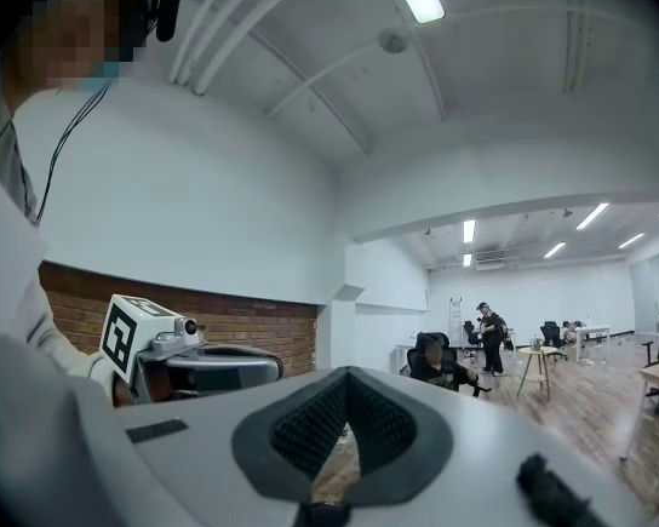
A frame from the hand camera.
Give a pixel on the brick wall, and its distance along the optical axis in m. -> 240,303, 1.30 metres
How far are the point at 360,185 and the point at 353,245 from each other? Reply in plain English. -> It comes to 0.74 metres.
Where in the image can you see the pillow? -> I'd need a view that shows the pillow, and this one doesn't.
